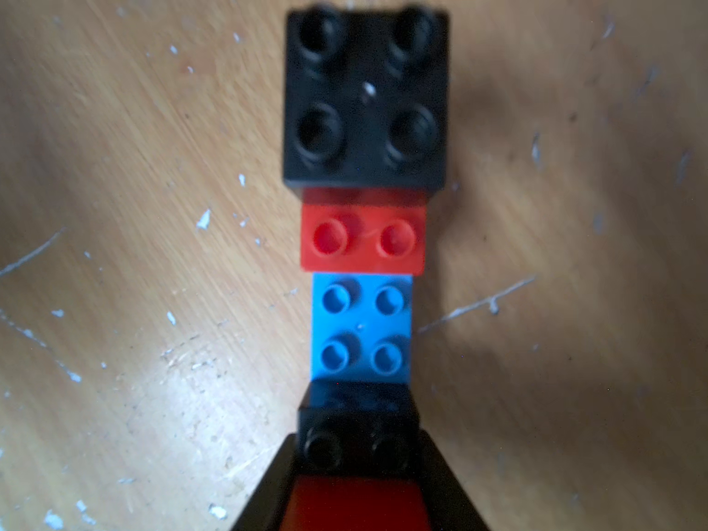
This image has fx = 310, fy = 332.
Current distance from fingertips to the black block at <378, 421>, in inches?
1 in
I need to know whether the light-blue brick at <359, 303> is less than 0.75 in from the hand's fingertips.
No
